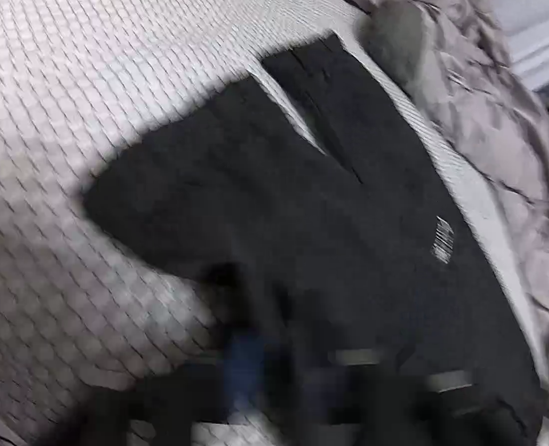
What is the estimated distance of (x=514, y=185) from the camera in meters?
0.628

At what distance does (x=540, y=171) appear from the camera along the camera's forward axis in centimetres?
62.1

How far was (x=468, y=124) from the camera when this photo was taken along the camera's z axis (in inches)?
22.28

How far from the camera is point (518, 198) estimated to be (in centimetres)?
63.8

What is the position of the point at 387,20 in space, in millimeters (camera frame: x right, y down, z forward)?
(222, -401, 488)

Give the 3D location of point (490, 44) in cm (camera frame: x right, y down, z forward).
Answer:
(63.0, -52.6, 62.8)

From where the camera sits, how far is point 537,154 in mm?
623

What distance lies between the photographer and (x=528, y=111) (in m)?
0.632

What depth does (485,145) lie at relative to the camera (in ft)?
1.938

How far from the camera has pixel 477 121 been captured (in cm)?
57.0

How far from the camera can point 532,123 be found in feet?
2.037
